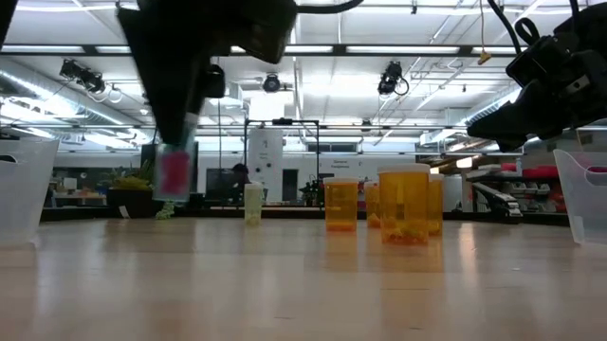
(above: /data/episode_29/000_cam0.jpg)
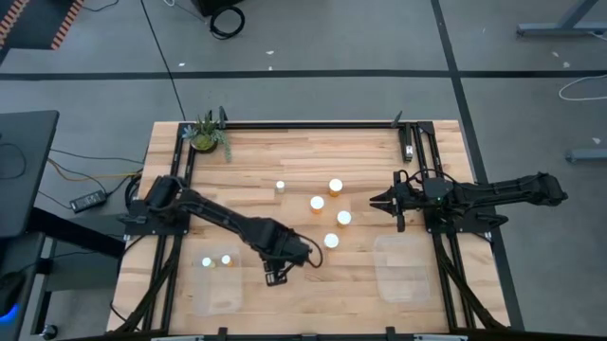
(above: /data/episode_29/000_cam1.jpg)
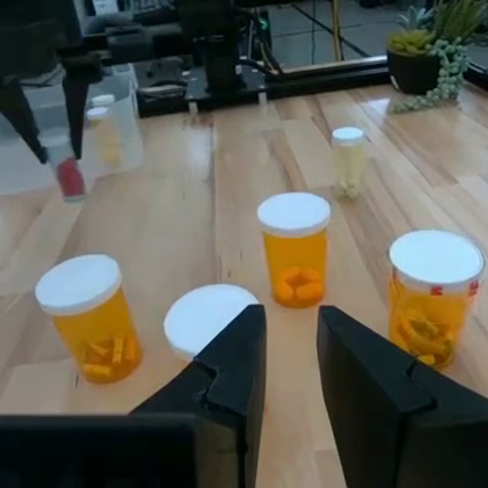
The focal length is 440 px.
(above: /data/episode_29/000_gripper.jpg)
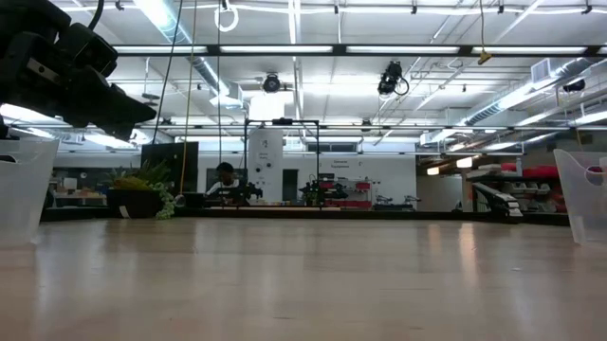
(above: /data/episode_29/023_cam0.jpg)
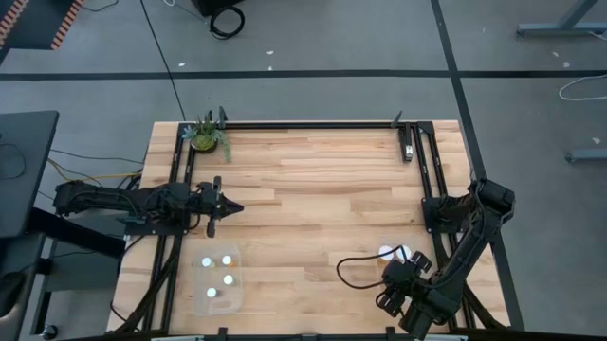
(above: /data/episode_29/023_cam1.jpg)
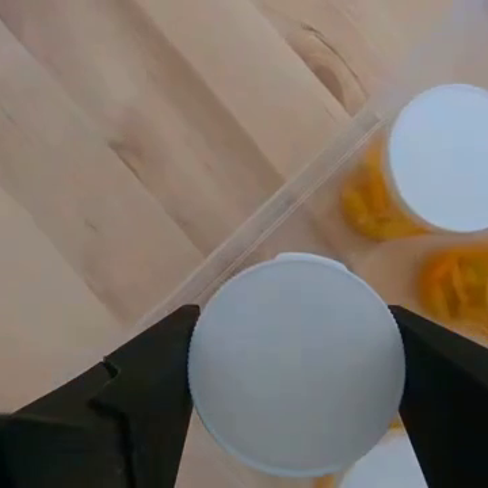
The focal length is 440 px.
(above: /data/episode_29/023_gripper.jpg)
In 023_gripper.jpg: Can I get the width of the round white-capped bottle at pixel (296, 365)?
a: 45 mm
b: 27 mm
a
